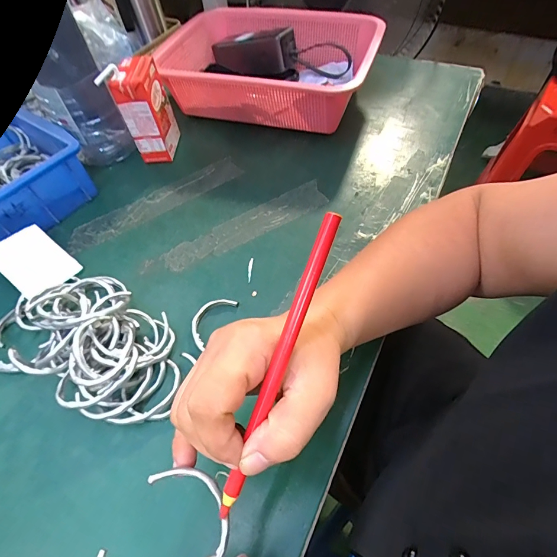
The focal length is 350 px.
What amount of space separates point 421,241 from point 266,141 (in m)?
0.29

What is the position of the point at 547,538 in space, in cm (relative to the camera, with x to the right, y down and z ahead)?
(11.1, 10.7, 14.3)

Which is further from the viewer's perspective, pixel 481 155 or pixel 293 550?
pixel 481 155

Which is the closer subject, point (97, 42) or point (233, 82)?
point (233, 82)

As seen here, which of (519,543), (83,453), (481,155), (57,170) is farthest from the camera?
(481,155)

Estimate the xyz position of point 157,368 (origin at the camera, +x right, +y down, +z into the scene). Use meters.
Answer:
(-0.105, 0.078, 0.302)

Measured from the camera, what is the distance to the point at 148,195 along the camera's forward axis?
44.0 cm

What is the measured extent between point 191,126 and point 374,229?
0.32 metres

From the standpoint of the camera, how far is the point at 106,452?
0.27 meters

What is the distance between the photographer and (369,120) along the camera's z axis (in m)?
0.50

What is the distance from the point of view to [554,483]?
0.504 feet

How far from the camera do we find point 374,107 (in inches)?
20.22

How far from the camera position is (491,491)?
0.17 metres

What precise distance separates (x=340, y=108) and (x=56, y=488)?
18.81 inches

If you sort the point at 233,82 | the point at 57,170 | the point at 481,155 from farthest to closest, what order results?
the point at 481,155 > the point at 233,82 > the point at 57,170

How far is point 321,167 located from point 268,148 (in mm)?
82

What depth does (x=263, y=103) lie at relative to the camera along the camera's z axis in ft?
1.49

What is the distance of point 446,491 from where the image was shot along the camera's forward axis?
0.20 metres

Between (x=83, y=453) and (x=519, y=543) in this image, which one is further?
(x=83, y=453)

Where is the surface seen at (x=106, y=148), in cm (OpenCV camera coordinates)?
(-23.9, -18.1, 48.3)

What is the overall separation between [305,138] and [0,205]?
0.37m

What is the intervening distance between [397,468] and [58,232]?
1.426 ft

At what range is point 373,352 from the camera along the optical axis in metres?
0.30
